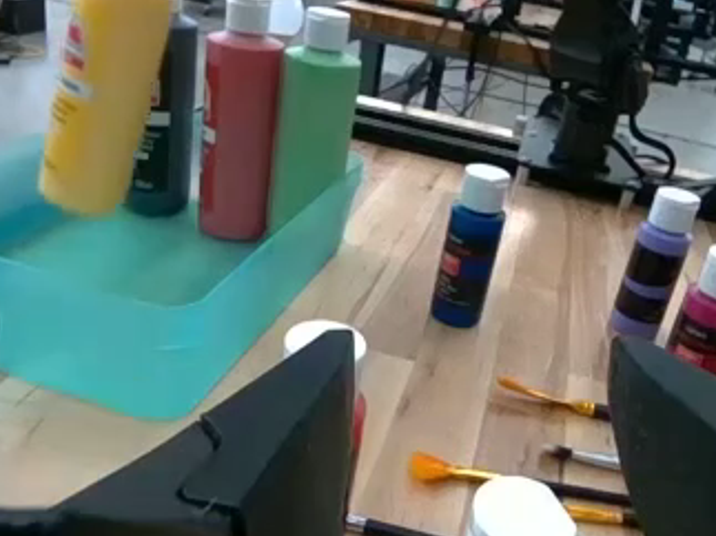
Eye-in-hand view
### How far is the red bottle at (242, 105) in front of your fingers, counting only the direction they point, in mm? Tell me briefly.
Around 376 millimetres forward.

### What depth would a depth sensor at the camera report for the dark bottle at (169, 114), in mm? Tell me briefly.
I'd say 493 millimetres.

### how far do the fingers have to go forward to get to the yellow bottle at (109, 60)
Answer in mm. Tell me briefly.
293 millimetres from the fingertips.

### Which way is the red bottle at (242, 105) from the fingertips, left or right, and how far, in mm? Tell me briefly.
128 millimetres left.

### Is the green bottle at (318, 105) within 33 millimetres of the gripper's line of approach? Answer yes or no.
no

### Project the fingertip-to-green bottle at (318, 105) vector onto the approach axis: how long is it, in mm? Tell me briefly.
369 millimetres along the approach axis.

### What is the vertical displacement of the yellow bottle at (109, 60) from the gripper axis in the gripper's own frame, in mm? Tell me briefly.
Move 23 millimetres up.

